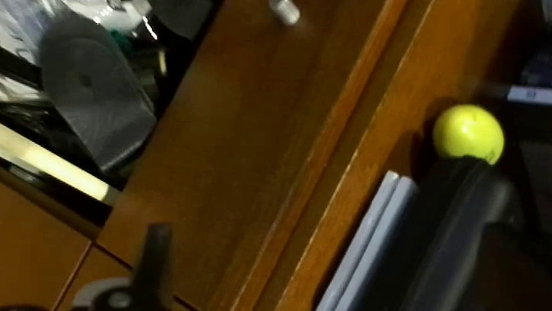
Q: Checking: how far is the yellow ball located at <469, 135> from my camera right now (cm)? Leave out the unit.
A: 33.4
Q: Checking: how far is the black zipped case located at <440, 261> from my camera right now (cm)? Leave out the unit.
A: 28.4
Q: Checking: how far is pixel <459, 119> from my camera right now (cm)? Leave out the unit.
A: 33.6
